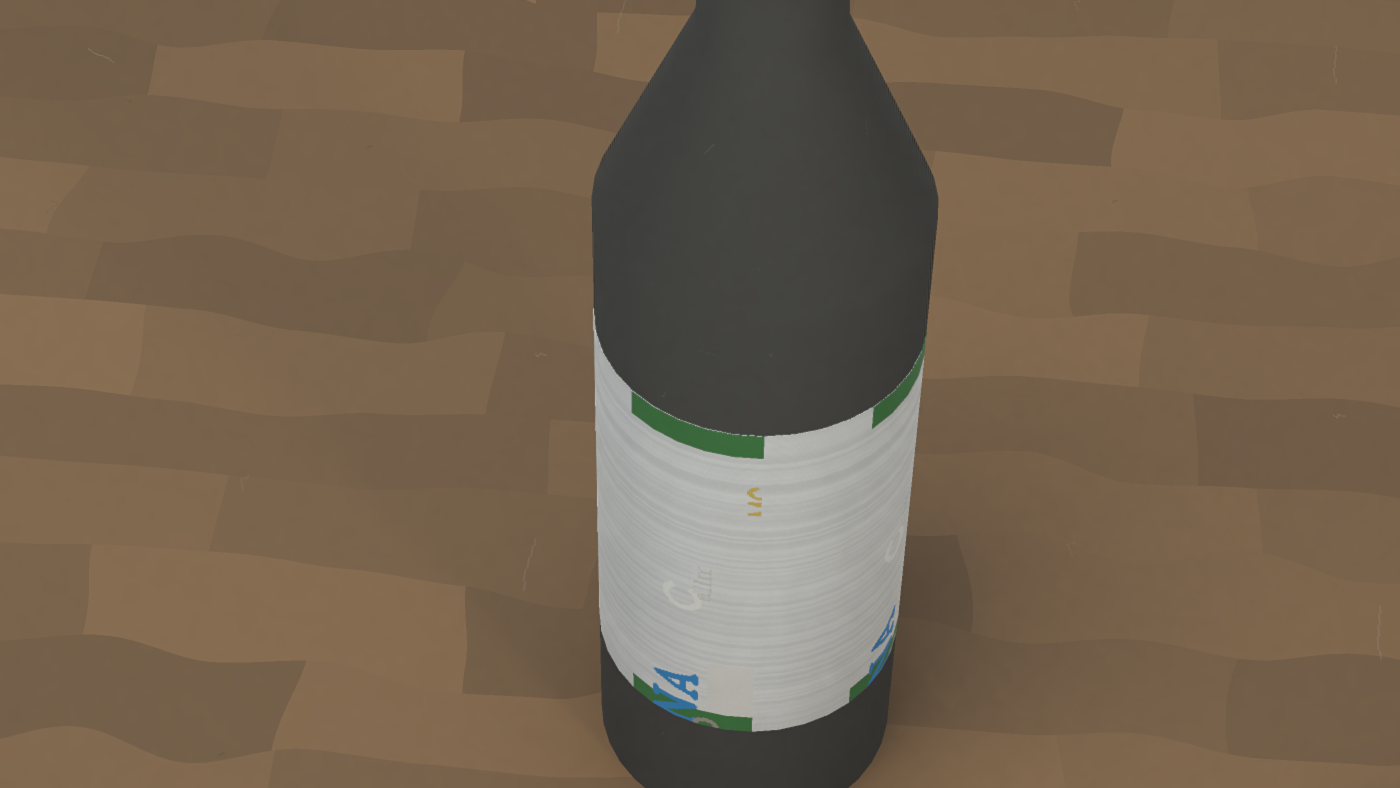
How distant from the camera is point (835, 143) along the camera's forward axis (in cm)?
61.2

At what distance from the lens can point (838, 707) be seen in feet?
2.417

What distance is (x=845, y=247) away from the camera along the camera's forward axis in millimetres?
621

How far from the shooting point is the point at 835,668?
2.372ft

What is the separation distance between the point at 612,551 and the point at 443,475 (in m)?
0.137

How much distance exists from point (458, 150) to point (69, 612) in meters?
0.207

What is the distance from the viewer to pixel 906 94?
0.950m

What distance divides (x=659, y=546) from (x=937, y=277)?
9.07 inches

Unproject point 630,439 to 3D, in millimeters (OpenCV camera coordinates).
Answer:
(-16, 10, 672)

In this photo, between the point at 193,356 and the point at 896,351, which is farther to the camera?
the point at 193,356

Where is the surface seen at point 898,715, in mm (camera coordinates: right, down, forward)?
(53, 85, 785)

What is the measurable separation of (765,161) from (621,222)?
0.132 ft

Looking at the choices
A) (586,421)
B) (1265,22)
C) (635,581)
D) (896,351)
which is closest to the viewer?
(896,351)

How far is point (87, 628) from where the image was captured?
0.801 meters

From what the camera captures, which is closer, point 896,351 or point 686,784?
point 896,351

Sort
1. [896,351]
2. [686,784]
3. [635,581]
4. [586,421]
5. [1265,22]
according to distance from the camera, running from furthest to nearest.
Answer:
[1265,22]
[586,421]
[686,784]
[635,581]
[896,351]

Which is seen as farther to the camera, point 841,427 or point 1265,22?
point 1265,22

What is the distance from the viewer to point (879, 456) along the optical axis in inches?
26.51

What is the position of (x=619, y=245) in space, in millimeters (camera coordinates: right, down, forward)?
(-17, -32, 635)

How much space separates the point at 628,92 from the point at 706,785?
0.278m

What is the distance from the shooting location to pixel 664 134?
619 mm

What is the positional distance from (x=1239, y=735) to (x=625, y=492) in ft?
0.645

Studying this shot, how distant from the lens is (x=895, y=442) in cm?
67.7
